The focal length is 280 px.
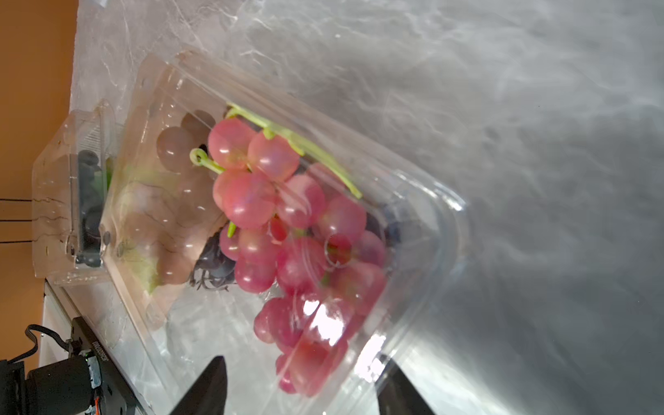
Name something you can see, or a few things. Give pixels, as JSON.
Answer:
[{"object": "clear container", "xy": [420, 229]}]

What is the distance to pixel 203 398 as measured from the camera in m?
0.07

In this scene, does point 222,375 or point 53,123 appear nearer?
point 222,375

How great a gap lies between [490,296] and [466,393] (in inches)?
1.61

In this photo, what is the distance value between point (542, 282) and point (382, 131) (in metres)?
0.09

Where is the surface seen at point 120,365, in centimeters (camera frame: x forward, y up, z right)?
(29.8, -17.5, -25.1)

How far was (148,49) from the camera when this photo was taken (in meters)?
0.28

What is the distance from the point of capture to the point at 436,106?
0.14 metres

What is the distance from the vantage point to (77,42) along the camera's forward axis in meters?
0.42

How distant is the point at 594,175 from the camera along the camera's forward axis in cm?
10.9

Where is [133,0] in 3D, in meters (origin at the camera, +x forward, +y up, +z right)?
(0.309, 0.230, -0.237)

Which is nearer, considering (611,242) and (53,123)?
(611,242)

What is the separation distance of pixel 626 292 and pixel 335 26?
0.557 ft

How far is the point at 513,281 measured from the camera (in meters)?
0.12

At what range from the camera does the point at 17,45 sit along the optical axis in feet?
1.29

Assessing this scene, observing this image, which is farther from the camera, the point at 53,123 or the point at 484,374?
the point at 53,123

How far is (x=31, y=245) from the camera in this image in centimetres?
46.4

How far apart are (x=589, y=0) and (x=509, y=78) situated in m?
0.03
